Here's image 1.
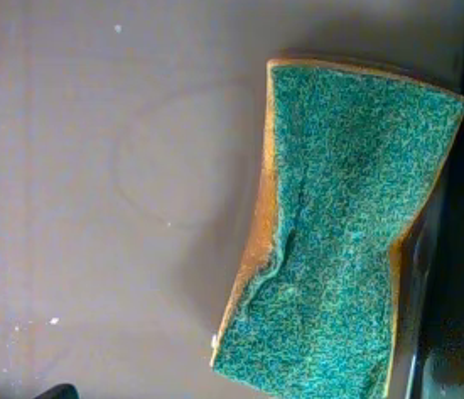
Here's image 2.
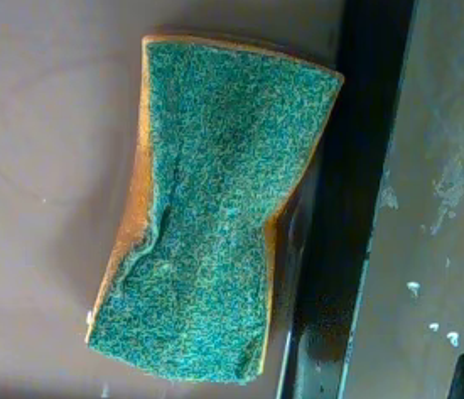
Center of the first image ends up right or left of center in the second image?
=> Left.
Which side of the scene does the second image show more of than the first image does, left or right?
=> Right.
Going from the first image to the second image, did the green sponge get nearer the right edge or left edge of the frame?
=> Left edge.
